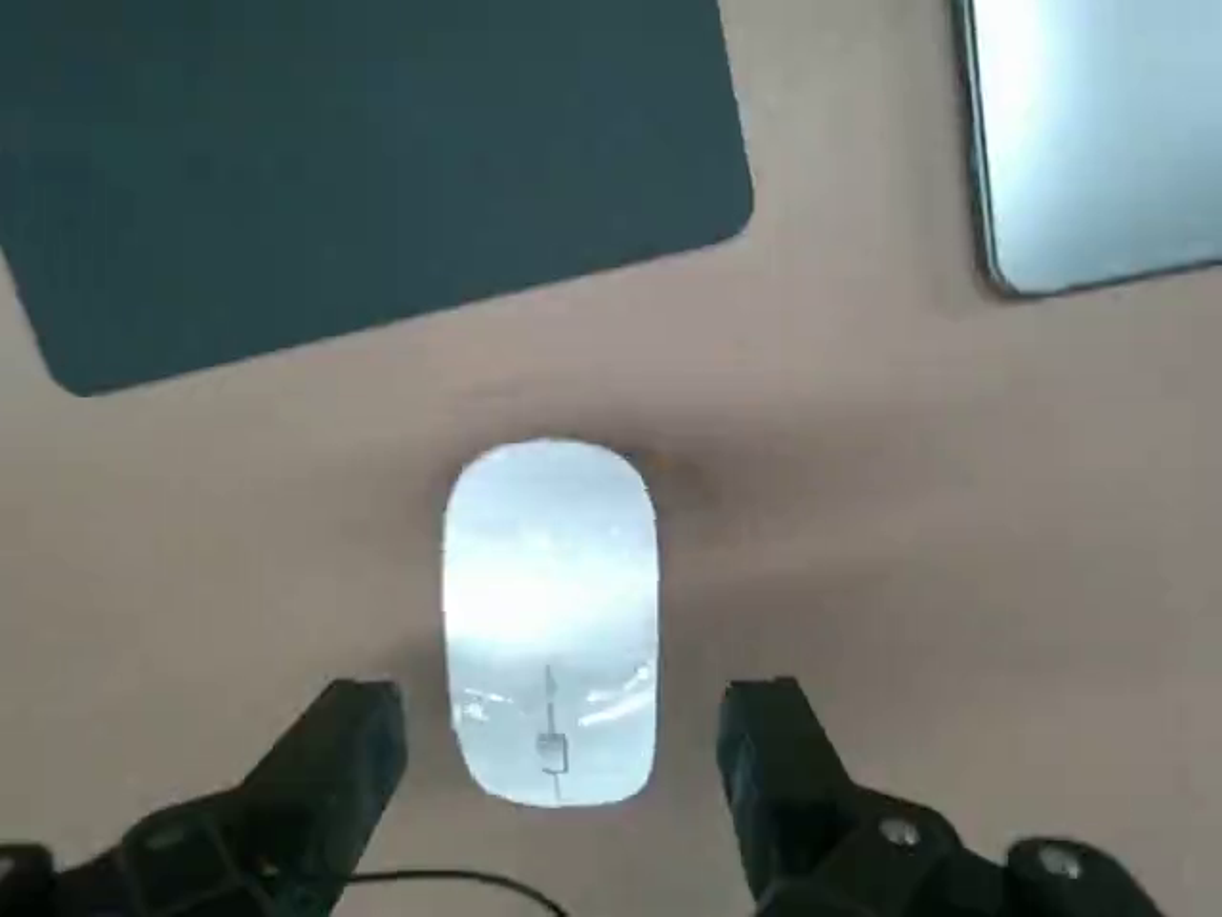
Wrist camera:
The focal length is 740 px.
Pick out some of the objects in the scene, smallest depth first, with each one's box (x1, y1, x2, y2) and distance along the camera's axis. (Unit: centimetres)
silver laptop: [955, 0, 1222, 296]; 17.7 cm
white computer mouse: [443, 439, 659, 806]; 19.0 cm
dark green mouse pad: [0, 0, 752, 394]; 20.4 cm

